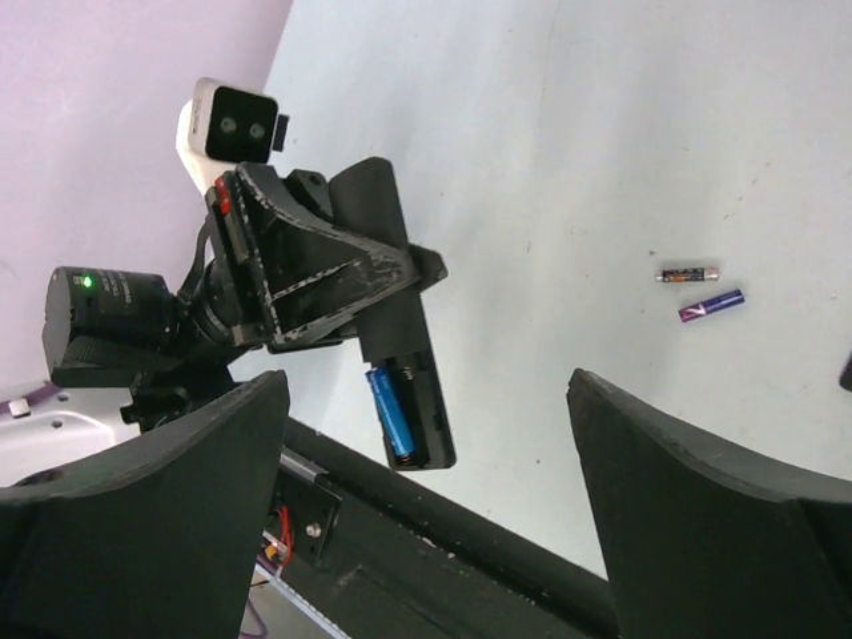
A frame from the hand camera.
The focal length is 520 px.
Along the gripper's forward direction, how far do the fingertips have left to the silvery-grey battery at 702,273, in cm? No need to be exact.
19
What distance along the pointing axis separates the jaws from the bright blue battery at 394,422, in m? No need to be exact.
0.04
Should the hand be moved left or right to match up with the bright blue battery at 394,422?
left
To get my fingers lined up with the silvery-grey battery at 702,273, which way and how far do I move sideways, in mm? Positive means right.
+200
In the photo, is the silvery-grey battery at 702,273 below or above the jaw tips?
above
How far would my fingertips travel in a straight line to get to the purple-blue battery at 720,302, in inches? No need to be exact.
12
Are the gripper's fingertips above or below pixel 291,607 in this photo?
above
